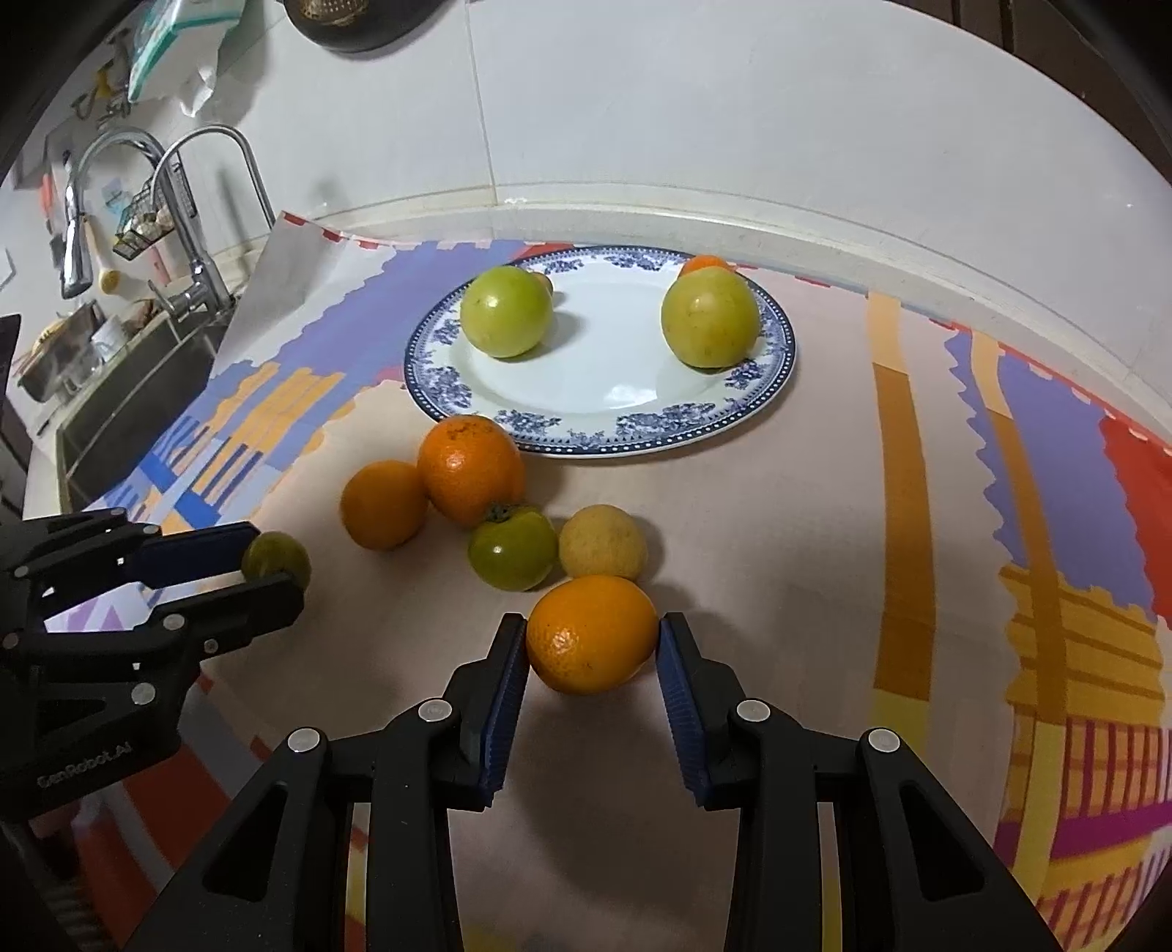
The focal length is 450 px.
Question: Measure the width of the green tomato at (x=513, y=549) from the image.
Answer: 3 centimeters

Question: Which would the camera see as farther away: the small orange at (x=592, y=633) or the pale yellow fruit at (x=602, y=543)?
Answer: the pale yellow fruit

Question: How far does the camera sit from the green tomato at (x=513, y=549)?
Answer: 14 centimeters

